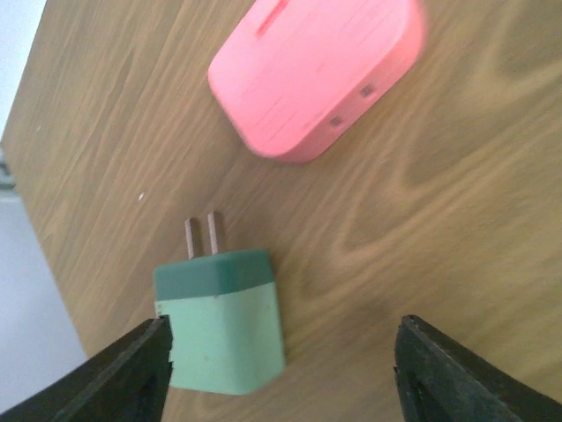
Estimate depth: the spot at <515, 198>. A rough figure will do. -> Around 3 in.
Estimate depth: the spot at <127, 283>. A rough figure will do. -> Around 7 in.
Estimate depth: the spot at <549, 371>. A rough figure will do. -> Around 3 in.
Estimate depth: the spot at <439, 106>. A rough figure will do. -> Around 4 in.
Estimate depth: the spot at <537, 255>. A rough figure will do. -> Around 3 in.
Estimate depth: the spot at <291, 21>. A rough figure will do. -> Around 4 in.
